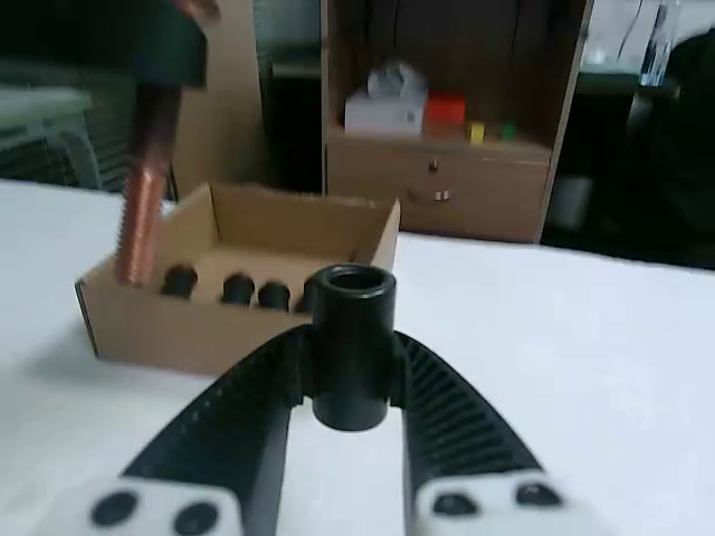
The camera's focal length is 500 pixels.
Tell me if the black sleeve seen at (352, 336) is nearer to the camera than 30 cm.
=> yep
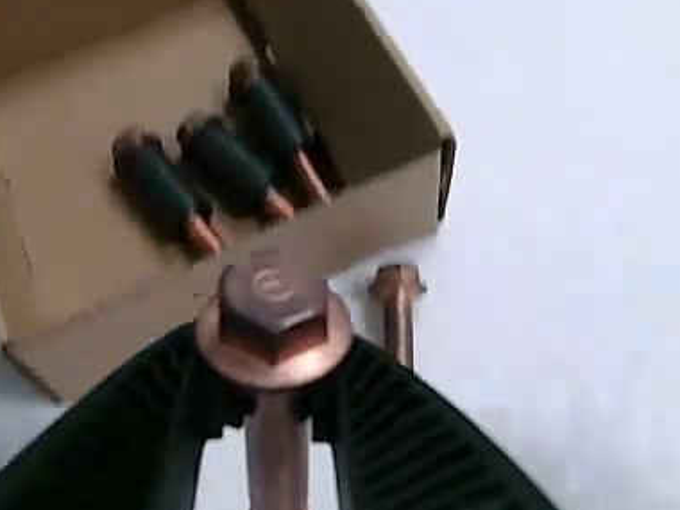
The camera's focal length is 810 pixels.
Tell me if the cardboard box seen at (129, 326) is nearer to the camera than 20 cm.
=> nope
